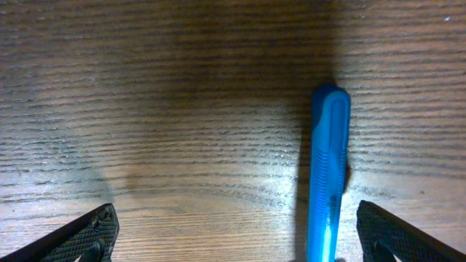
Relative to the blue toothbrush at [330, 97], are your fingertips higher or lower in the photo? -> In the photo, the fingertips appear lower than the blue toothbrush at [330, 97].
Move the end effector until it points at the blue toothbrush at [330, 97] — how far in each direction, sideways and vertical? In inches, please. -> In the wrist camera view, aligning the jaws with the blue toothbrush takes a move of 1.3 in right and 1.9 in up.
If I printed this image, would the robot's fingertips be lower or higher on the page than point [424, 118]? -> In the image, the robot's fingertips appear lower than point [424, 118].
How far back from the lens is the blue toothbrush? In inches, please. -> The range from the camera to the blue toothbrush is 2.9 in.
